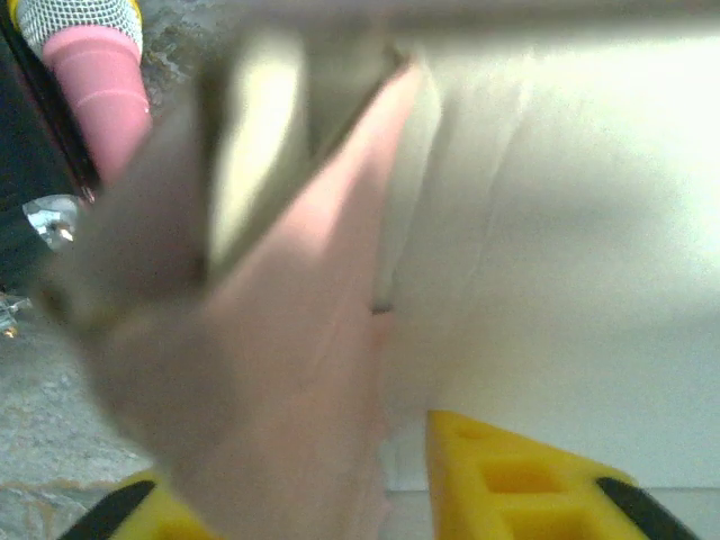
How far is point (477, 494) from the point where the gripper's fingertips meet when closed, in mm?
36

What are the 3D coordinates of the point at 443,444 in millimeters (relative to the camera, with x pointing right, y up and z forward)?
(13, -29, 74)

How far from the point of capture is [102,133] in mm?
184

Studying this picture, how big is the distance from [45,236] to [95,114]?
0.209ft

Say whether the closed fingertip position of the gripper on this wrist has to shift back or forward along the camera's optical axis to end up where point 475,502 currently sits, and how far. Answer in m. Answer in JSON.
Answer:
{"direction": "back", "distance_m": 0.035}

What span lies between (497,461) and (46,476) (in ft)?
0.679

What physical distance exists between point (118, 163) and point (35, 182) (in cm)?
3.7

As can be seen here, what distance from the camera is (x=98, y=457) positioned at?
19.3cm

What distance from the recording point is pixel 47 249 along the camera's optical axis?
0.153 meters

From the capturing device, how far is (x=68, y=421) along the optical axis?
194mm

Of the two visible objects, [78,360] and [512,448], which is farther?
[78,360]

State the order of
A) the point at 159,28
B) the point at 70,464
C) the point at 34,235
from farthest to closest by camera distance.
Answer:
the point at 159,28
the point at 70,464
the point at 34,235

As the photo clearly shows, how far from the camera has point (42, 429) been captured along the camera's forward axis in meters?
0.192

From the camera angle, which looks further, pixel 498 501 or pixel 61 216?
pixel 61 216

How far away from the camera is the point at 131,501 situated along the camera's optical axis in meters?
0.059

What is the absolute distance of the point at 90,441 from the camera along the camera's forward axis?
0.635ft

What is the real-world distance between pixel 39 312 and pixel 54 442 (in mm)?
59

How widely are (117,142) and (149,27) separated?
95 millimetres

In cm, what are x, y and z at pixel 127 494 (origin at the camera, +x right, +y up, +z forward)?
(-3.3, -3.1, 6.1)

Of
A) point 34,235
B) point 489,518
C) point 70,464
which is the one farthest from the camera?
point 70,464

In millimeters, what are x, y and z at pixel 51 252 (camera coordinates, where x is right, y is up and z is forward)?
(-112, 6, 155)

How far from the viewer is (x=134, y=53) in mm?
202

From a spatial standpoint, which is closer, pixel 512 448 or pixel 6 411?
pixel 512 448

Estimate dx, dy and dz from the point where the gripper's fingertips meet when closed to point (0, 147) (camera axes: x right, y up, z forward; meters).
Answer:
(-0.126, 0.077, 0.057)

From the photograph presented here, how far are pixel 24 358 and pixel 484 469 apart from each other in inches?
8.48

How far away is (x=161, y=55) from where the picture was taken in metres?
0.235

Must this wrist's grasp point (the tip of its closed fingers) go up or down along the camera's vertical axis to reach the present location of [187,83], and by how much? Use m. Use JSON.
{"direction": "up", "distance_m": 0.134}
